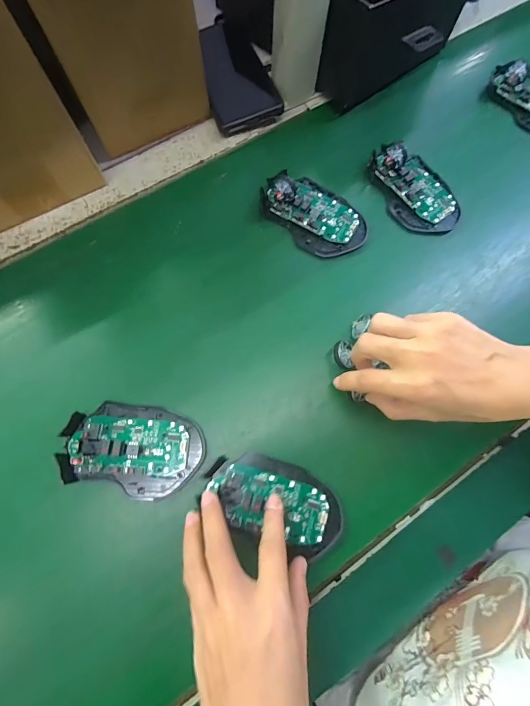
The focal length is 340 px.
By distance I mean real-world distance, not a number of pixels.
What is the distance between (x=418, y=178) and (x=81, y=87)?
34.7 centimetres

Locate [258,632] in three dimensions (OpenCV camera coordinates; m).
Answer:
(-0.004, 0.163, 0.197)

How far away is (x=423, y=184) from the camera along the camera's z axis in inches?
14.64

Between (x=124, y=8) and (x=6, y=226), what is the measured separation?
228 mm

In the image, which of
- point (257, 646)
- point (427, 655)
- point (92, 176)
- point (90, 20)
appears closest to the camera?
point (257, 646)

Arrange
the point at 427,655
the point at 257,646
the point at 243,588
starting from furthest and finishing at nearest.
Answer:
the point at 427,655 > the point at 243,588 > the point at 257,646

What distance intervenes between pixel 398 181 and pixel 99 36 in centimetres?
31.0

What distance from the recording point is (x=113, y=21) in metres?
0.29

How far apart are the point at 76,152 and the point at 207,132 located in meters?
0.14

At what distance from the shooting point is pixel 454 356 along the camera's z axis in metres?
0.23

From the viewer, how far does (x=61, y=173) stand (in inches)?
12.94

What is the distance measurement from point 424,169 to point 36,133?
0.39 meters

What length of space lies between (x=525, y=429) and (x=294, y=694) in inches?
10.81

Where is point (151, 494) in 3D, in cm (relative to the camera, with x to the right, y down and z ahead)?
(-9.6, 11.9, 28.5)

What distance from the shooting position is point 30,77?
0.882ft

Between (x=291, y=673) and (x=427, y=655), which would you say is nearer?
(x=291, y=673)

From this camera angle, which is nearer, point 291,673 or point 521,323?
point 291,673

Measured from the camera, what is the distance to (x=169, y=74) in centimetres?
34.0

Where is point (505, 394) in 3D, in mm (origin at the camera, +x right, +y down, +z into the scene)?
(160, 28, 226)

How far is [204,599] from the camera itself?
0.21m

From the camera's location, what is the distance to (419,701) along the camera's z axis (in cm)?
20.5

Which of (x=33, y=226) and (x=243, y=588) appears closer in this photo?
(x=243, y=588)

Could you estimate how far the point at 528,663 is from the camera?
185mm
